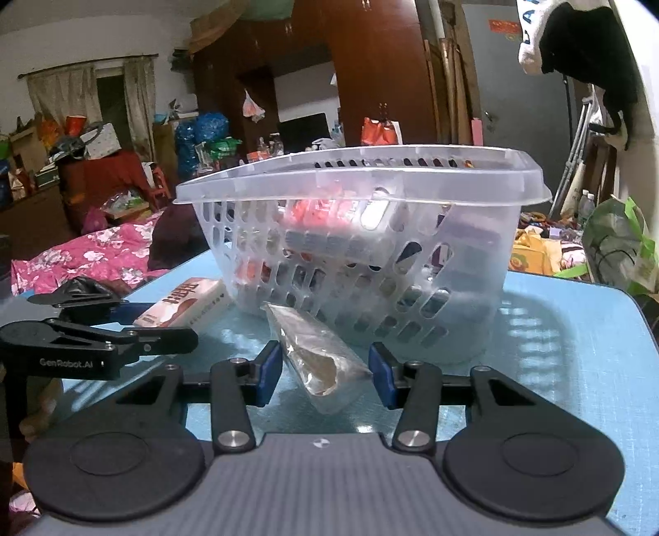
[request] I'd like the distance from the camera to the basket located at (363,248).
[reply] 0.18 m.
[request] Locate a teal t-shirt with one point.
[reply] I don't see the teal t-shirt anywhere in the frame.
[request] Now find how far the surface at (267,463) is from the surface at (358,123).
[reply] 2.56 m.
